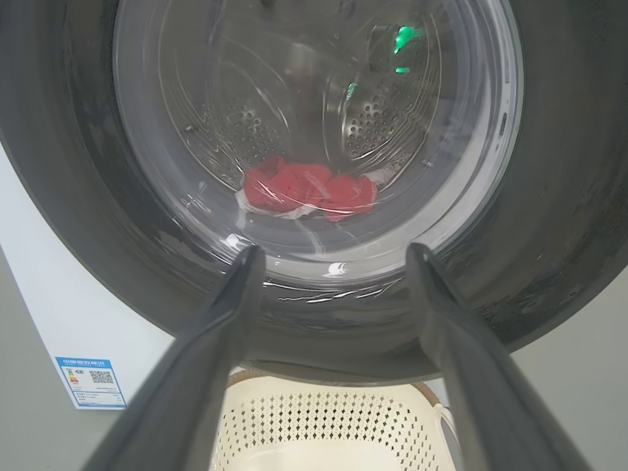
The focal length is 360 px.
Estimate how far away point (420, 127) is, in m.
0.371
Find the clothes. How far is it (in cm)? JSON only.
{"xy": [304, 189], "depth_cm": 42.1}
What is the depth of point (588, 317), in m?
0.852
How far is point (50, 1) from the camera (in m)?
0.242
